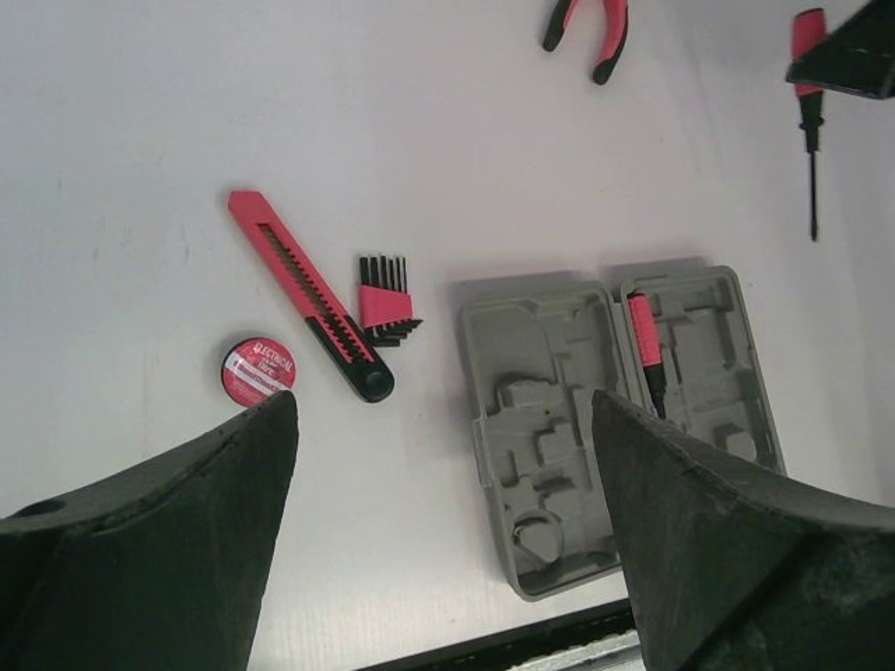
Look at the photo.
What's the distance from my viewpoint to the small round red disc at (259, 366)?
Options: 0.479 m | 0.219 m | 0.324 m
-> 0.324 m
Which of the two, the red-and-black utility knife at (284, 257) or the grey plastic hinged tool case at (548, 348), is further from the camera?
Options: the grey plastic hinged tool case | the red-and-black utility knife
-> the grey plastic hinged tool case
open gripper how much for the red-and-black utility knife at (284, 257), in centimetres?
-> 2.4 cm
